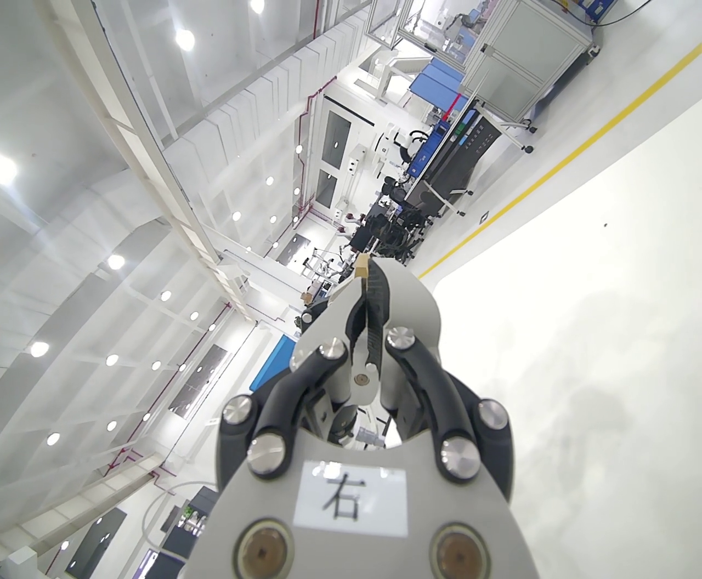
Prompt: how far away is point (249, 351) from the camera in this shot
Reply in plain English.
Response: Looks like 5.96 meters.

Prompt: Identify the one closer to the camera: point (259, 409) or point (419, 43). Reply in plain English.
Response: That's point (259, 409).

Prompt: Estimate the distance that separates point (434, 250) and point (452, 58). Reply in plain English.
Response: That's roughly 2.12 meters.

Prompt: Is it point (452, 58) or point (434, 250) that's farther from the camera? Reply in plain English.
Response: The farther one is point (434, 250).

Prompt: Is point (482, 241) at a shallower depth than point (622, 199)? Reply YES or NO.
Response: NO

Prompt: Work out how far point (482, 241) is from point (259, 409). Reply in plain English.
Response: It's about 2.54 meters.

